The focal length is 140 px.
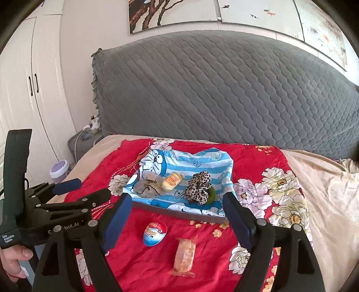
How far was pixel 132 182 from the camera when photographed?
41.7 cm

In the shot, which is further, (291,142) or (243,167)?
(291,142)

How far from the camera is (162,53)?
21.75 inches

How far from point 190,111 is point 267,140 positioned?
42.5 centimetres

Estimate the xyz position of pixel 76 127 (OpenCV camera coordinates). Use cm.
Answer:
(-121.9, -35.4, 130.0)

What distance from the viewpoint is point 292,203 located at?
11.23 inches

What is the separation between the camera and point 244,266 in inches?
7.92

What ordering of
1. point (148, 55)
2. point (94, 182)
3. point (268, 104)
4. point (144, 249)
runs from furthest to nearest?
point (148, 55) > point (268, 104) > point (94, 182) > point (144, 249)

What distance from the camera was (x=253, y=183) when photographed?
39.2 centimetres

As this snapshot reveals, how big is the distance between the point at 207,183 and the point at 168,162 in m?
0.20

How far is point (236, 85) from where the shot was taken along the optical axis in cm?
53.6

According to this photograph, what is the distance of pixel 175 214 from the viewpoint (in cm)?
34.0

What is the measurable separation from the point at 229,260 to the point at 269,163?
37.7 centimetres

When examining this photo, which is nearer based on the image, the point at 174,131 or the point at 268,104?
the point at 268,104

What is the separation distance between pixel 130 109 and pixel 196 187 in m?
0.60

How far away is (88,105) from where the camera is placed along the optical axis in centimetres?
111.4

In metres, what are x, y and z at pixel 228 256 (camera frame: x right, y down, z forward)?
(0.108, 0.217, 0.227)
